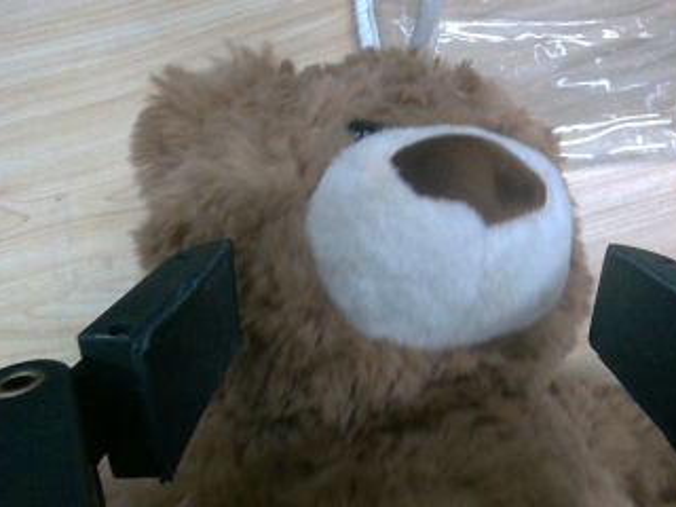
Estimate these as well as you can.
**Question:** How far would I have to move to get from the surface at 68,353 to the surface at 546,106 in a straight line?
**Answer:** The distance is about 0.260 m.

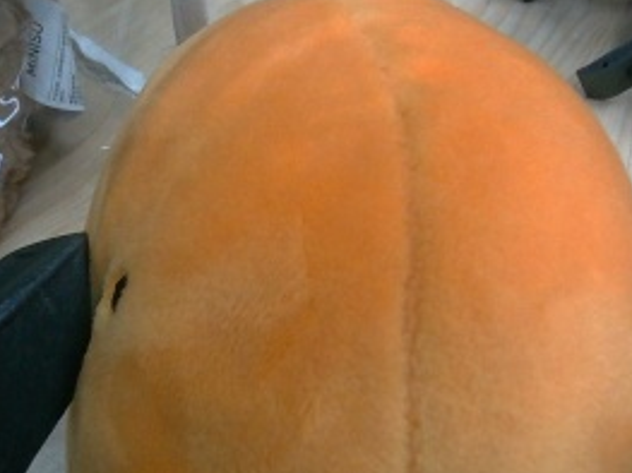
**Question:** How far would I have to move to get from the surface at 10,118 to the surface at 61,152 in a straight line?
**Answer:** The distance is about 0.043 m.

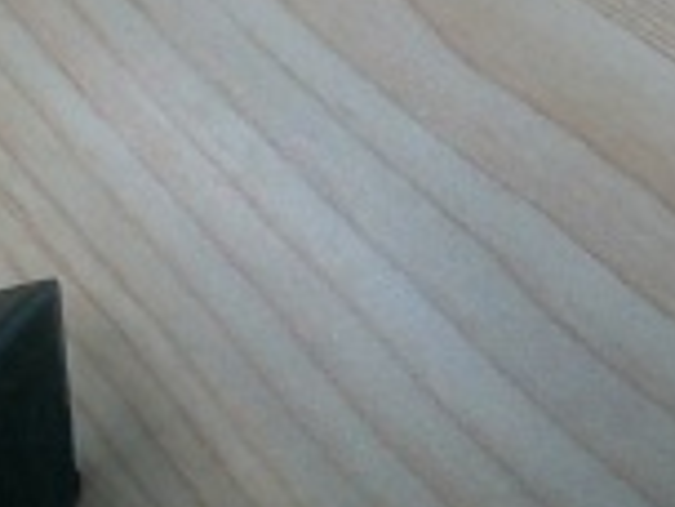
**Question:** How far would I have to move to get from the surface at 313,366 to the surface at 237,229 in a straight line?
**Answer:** The distance is about 0.020 m.

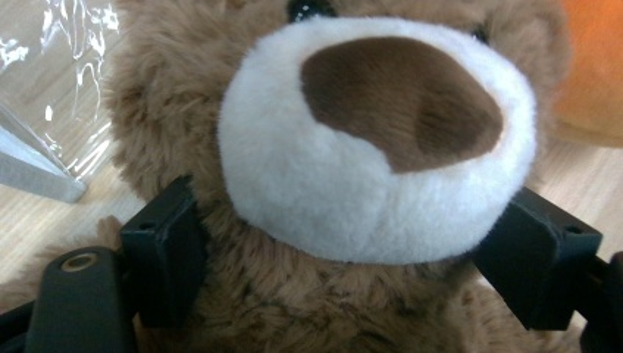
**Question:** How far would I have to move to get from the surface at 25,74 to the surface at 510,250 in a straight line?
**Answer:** The distance is about 0.231 m.

